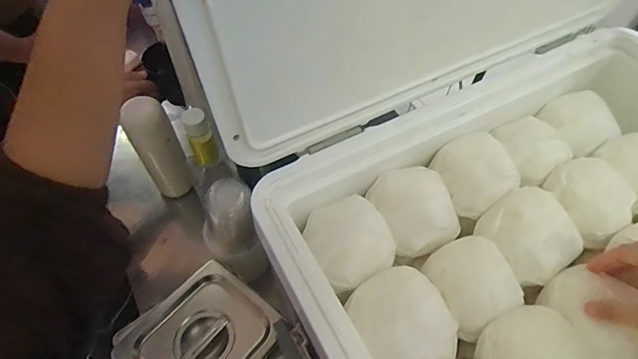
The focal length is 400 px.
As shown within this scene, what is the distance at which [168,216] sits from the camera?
71.7 cm

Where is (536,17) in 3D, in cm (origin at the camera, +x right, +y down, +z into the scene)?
(24.2, -18.0, 44.0)

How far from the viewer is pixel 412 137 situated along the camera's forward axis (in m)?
0.41

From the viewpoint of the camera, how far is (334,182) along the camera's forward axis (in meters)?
0.38

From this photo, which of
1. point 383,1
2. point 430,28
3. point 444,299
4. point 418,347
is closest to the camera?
point 418,347

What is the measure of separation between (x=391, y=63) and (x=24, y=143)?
0.34m

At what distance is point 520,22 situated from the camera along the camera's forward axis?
0.44 meters

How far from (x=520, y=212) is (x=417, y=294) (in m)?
0.14

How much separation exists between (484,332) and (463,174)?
15.5 cm

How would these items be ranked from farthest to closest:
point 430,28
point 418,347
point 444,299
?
point 430,28 → point 444,299 → point 418,347

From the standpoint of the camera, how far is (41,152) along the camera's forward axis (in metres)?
0.26

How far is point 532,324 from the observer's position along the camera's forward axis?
12.48 inches

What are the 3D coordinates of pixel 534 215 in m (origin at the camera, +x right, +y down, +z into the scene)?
(0.203, 0.034, 0.374)

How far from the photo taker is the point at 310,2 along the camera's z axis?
0.34 m

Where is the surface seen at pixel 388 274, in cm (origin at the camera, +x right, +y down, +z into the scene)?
(5.9, 8.2, 34.0)

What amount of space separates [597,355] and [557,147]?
210mm

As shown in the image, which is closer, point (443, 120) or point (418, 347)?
point (418, 347)

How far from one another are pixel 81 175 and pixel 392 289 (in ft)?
0.83

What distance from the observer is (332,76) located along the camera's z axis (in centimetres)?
41.0

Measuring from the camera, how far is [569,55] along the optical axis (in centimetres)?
45.0

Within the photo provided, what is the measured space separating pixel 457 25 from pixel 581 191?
21.6 cm

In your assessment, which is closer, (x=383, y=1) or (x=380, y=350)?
(x=380, y=350)

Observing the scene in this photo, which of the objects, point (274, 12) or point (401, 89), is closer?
point (274, 12)
